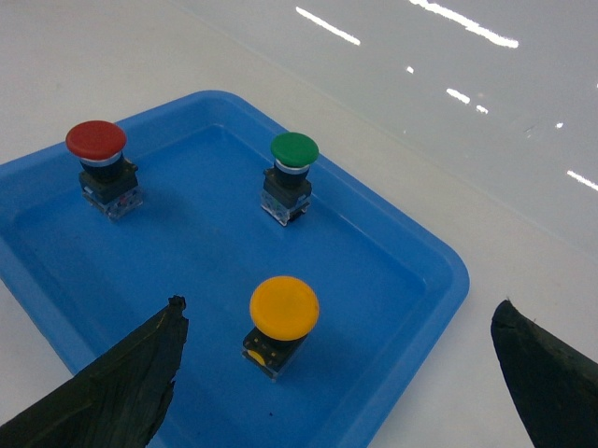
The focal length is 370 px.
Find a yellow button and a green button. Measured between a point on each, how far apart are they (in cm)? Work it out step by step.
Yellow button: at (283, 307), depth ≈ 20.5 cm
Green button: at (293, 148), depth ≈ 29.2 cm
Offset across the image ≈ 10.7 cm
Depth offset = 29.2 − 20.5 = 8.7 cm
Total distance = √(offset across the image² + depth offset²) = √(10.7² + 8.7²) = 13.8 cm
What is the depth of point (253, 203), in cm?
34.8
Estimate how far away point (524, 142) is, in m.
0.406
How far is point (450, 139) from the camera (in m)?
0.444
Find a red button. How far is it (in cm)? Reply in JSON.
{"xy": [94, 140], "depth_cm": 26.0}
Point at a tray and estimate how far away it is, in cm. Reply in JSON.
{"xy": [90, 275], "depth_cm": 27.5}
